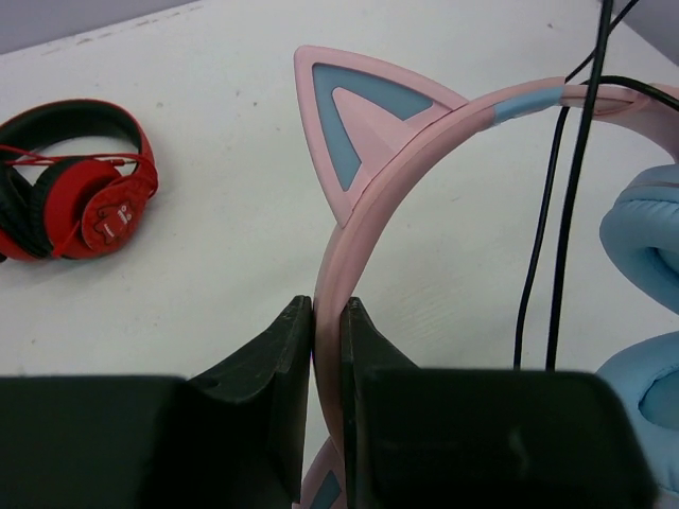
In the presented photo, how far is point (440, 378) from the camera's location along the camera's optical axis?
0.034 meters

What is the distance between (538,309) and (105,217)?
1.283 feet

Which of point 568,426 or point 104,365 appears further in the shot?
point 104,365

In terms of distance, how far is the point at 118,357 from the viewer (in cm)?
34.6

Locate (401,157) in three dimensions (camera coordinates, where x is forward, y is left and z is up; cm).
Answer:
(12.3, -1.8, 3.1)

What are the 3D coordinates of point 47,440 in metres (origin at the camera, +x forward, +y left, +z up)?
(0.031, 0.022, -0.014)

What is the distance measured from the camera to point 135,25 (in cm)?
52.4

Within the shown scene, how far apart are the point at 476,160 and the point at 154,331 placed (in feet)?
1.221

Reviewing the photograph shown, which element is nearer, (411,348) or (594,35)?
(411,348)

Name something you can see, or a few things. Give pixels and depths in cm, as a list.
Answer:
- pink cat-eared headband [424,148]: 12.3 cm

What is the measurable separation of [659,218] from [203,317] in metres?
0.329

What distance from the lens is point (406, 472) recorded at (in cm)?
3.0

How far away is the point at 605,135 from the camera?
491 millimetres

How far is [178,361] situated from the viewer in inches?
13.70

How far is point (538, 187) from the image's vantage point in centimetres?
45.1

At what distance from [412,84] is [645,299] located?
40.4 centimetres

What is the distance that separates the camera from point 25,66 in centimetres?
48.2

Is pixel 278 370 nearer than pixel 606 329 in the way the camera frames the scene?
Yes
